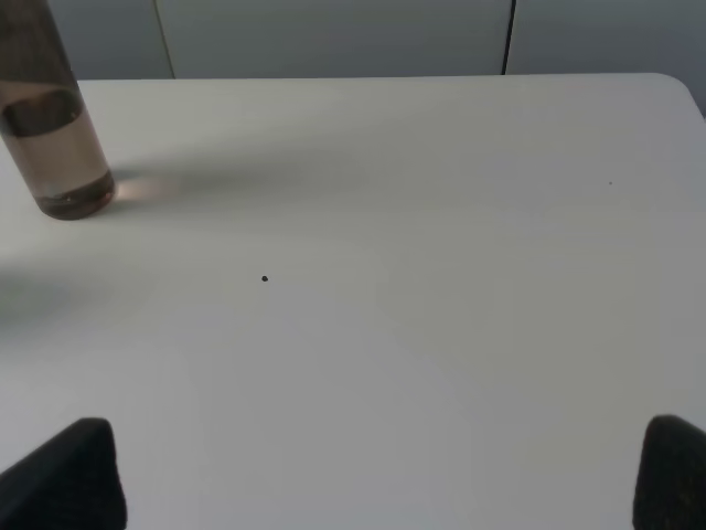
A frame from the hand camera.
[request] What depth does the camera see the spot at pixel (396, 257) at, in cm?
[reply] 40.9 cm
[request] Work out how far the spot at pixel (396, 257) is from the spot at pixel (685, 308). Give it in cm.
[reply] 16.3 cm
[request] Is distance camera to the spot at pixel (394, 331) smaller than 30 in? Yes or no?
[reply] Yes
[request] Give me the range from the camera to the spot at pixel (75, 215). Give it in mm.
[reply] 448 mm
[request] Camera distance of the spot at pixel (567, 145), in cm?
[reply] 50.3 cm
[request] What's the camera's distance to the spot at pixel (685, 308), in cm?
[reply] 37.2 cm
